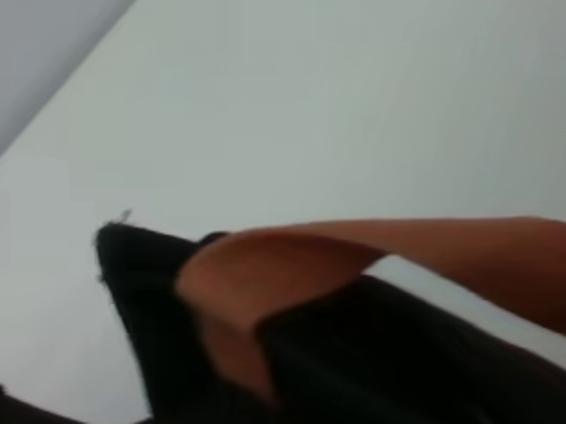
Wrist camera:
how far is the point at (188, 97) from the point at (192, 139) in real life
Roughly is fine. 41 millimetres
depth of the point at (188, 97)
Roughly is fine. 674 millimetres
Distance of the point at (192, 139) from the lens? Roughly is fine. 645 millimetres
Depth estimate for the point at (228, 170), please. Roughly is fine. 606 millimetres
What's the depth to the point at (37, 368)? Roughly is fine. 600 millimetres
